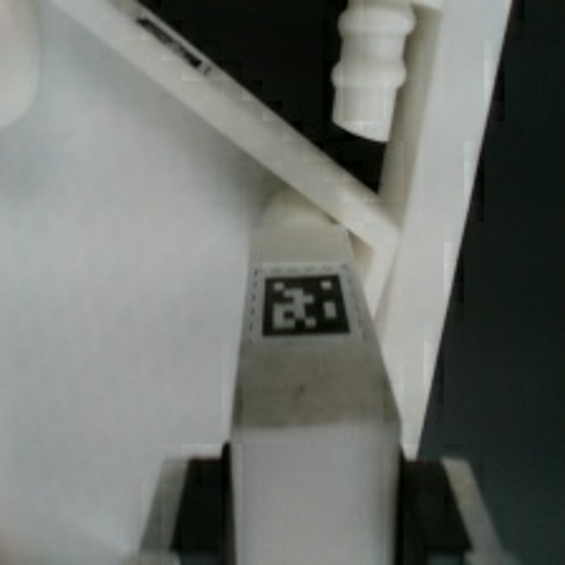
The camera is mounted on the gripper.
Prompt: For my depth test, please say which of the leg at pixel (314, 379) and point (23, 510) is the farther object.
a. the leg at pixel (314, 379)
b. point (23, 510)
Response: b

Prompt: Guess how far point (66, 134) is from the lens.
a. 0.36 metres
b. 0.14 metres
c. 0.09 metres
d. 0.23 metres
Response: b

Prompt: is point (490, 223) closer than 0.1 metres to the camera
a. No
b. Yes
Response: a

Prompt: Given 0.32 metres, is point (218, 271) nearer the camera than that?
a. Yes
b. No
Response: a

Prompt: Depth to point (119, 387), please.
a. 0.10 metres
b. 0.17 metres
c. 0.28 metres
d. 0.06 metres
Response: b

